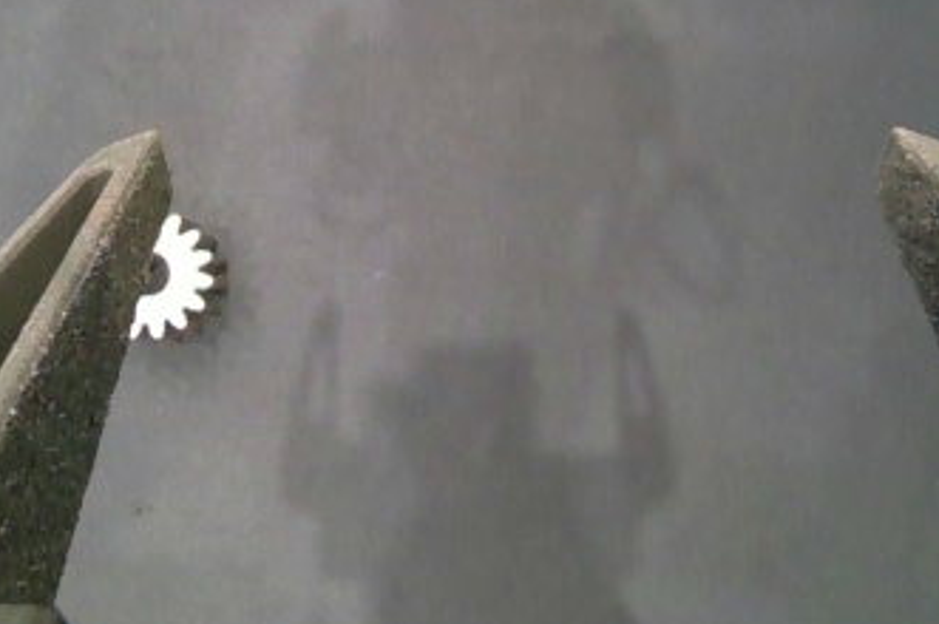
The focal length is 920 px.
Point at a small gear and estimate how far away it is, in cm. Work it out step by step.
Position in the image: (188, 273)
Edge pixels: (168, 338), (201, 233)
Size in pixels = sqrt((201 - 168)**2 + (338 - 233)**2) = 110 px
True size ~ 3.7 cm
Distance = focal length * true size / size in pixels = 920 * 3.7 / 110 = 30.9 cm
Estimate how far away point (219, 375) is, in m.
0.32
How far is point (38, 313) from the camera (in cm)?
9.1
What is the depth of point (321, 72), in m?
0.34
